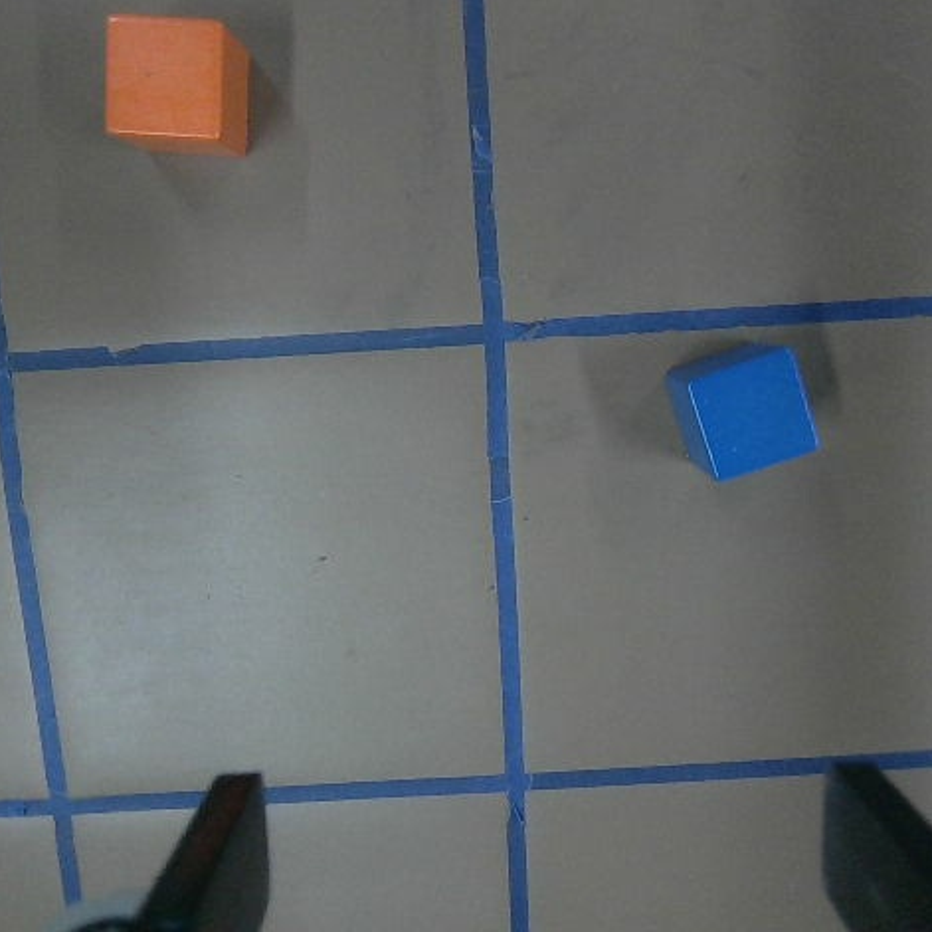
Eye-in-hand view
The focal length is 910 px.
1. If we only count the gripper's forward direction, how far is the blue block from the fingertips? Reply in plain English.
Looks like 255 millimetres.
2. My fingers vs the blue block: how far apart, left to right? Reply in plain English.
That's 108 millimetres right.
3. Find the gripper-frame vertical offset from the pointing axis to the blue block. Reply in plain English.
Go 57 millimetres up.
